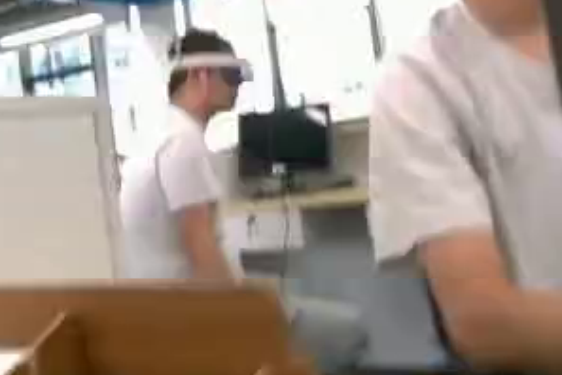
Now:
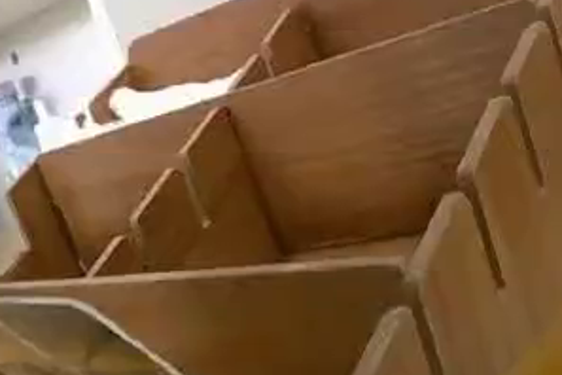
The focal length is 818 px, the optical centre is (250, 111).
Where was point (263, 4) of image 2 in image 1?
[43, 302]
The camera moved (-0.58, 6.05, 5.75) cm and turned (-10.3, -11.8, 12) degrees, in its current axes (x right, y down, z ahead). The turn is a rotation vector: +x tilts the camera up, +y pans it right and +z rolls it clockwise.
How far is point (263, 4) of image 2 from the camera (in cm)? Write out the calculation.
In image 1: (43, 302)
Lens distortion: small
Corrected for the turn = (43, 302) rotated by (10.3, 11.8, -12) degrees = (245, 169)
Shift in y = 169 - 4 = 165 px
Pixels from centre = 169 - 111 = 58 px
Depth = (focal length * move down - pixels from centre * move ahead) / shift = (818 * 6.05 - 58 * 5.75) / 165 = (4948.9 - 333.5) / 165 = 4615.4 / 165 = 28.0 cm
